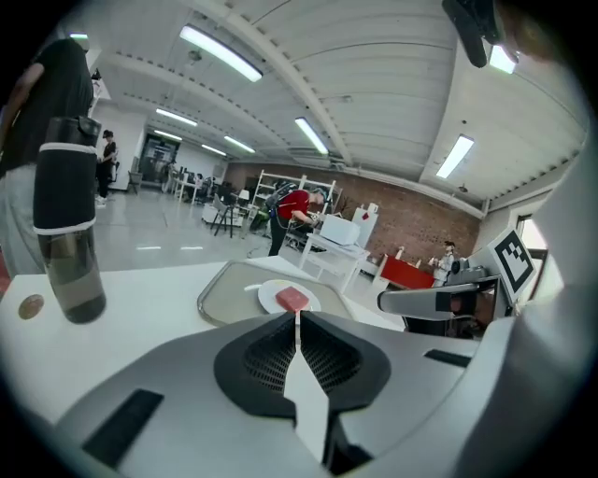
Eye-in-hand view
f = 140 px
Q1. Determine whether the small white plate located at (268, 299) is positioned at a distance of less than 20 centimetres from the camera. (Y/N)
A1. N.

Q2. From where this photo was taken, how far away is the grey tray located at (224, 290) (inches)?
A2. 10.9 inches.

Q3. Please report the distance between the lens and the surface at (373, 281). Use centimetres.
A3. 300.5 centimetres.

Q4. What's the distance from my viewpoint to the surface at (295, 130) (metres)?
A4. 3.053 metres.

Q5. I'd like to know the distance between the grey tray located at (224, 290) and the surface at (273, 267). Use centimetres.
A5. 22.1 centimetres.

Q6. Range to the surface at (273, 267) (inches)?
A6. 19.1 inches.

